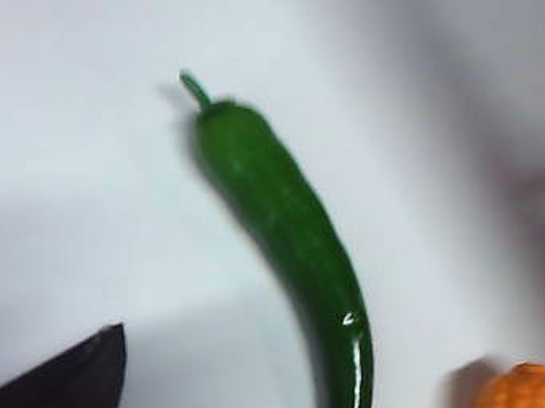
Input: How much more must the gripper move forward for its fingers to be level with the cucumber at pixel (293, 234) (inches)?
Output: 5.8 inches
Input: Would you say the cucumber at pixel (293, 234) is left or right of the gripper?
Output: Left
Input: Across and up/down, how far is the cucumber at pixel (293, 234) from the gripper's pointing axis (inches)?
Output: 0.8 inches to the left / 1.6 inches down
